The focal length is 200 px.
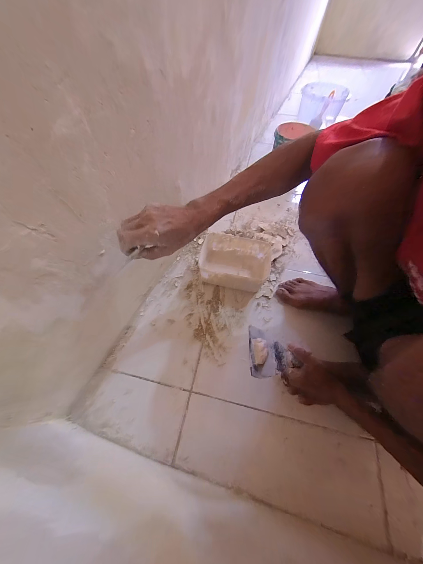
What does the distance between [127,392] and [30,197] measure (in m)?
0.42

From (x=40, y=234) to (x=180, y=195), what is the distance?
33.6 cm

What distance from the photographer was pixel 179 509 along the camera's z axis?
25.6 cm

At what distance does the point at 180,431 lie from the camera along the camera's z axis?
42.8 cm

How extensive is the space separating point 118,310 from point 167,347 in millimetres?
170

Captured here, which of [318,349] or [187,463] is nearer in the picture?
[187,463]

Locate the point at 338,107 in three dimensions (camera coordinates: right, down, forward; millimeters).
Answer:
(619, -849, 989)

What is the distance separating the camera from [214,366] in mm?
494

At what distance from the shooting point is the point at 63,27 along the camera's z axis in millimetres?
199

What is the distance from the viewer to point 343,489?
1.278 ft

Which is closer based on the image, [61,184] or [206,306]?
[61,184]

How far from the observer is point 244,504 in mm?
338

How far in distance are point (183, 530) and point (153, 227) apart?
355mm

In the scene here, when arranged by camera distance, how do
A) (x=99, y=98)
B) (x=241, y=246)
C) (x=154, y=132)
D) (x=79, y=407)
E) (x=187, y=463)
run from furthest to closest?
(x=241, y=246)
(x=79, y=407)
(x=187, y=463)
(x=154, y=132)
(x=99, y=98)

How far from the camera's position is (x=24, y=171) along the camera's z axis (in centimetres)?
21.5

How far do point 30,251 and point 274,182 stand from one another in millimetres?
360

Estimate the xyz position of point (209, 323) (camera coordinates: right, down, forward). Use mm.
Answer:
(-7, 112, 549)

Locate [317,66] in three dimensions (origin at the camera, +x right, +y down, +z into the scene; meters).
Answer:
(0.946, -1.927, 1.811)

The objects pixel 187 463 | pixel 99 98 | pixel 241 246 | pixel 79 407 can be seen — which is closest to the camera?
pixel 99 98

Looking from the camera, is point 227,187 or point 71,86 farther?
point 227,187

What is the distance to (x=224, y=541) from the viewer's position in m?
0.23

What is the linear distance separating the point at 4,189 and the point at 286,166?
1.199 feet

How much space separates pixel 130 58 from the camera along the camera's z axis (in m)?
0.27
